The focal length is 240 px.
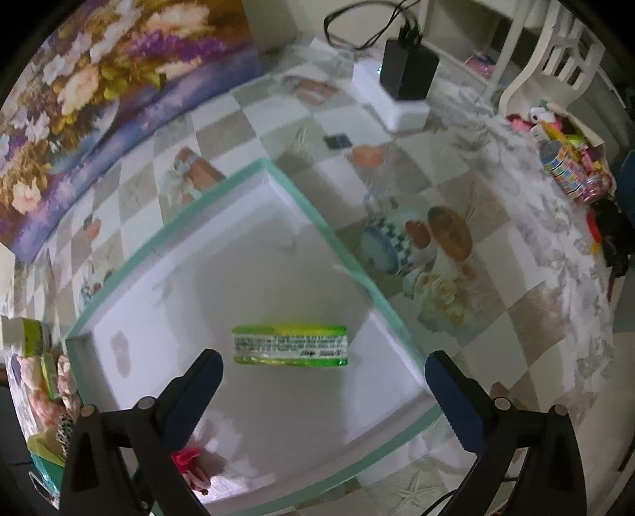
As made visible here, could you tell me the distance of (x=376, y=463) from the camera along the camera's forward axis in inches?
5.94

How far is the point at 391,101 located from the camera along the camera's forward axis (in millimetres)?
195

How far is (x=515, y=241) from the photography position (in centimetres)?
18.7

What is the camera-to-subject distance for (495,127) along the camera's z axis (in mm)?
225

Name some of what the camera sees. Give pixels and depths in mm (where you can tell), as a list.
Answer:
- green tissue pack (290, 345): 126 mm
- flower painting (99, 79)
- white box (406, 116): 201 mm

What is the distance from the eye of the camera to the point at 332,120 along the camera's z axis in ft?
0.720

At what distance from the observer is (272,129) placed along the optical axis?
21.8cm

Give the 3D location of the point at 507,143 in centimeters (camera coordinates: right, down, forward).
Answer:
(25.1, -18.4, 21.8)

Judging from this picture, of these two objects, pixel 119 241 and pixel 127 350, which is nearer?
pixel 127 350

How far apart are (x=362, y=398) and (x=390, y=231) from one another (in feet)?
0.435

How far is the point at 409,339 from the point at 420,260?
0.071 metres

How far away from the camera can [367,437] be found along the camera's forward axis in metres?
0.154

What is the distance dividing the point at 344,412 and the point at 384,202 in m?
0.172

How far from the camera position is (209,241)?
0.192 m

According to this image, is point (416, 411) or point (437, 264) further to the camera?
point (437, 264)

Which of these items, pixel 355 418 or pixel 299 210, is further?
pixel 299 210

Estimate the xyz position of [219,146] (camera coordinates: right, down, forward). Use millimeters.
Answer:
(-110, -143, 217)

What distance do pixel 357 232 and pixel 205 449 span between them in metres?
0.227
